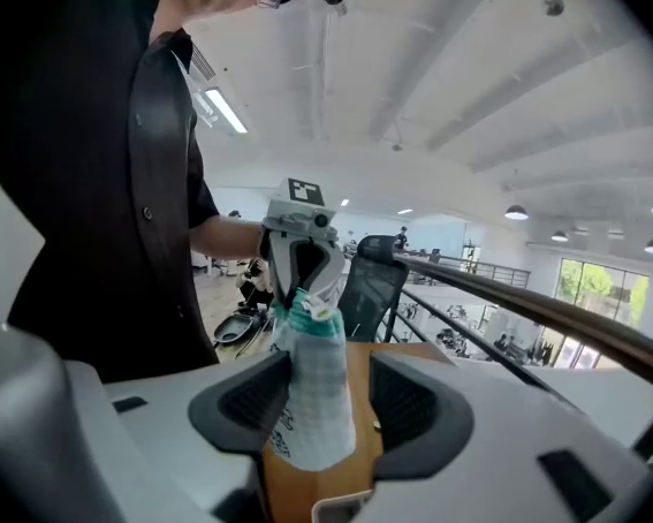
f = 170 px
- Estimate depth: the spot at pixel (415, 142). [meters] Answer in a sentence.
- From the lens, the spot at pixel (415, 142) is about 3.460 meters away.
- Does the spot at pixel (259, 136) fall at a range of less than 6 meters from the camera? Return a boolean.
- True
